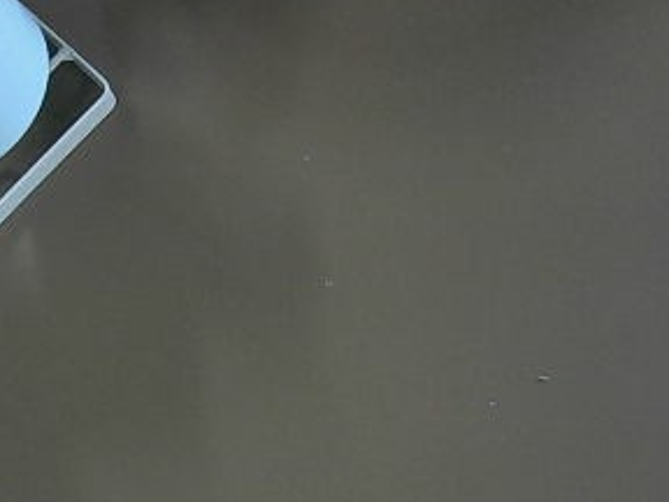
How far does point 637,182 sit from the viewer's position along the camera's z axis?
435 millimetres

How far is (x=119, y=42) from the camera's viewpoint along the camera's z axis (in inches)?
17.66

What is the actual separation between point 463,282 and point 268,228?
79 millimetres

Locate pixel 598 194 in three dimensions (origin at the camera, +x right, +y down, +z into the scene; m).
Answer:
(0.102, -0.022, 0.434)

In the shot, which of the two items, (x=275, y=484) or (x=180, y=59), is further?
(x=180, y=59)

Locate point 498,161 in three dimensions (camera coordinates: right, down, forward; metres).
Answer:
(0.064, -0.035, 0.437)

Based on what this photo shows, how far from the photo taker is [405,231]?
43.1cm

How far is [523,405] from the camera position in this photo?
41.6 cm

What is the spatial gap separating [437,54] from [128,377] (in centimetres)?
17.9

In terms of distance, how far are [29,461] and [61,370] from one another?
38 mm

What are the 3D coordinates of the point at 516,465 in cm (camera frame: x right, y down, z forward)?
(6.9, 8.1, 41.0)

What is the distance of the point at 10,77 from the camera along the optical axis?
33.5 cm

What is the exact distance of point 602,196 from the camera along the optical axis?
0.434 metres

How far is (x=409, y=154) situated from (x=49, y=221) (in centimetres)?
14.7

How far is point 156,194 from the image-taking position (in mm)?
434

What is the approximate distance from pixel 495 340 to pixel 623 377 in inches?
1.95

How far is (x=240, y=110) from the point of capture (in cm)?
44.2

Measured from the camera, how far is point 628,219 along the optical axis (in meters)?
0.432

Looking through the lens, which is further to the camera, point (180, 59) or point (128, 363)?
point (180, 59)

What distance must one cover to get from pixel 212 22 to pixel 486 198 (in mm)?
133
